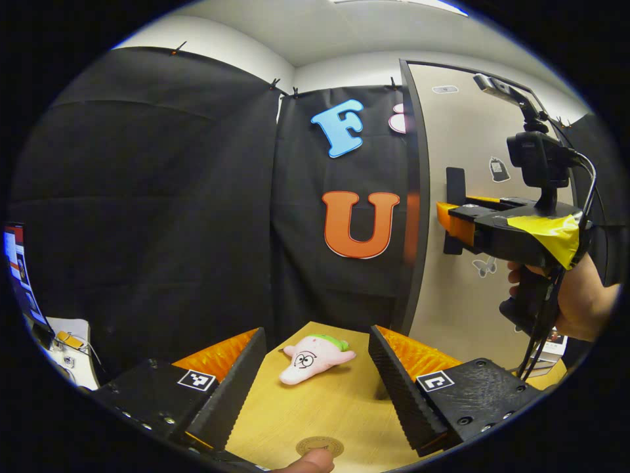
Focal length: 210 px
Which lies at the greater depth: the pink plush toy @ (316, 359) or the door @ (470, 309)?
the pink plush toy
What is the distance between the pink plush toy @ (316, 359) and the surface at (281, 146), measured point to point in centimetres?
approximately 93.2cm
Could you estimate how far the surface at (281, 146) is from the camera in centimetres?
approximately 86.5cm
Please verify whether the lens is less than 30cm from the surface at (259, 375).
nope
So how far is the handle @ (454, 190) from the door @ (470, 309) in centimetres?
approximately 23.0cm
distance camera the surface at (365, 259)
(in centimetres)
approximately 75.3cm
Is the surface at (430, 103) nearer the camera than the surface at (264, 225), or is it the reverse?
the surface at (430, 103)
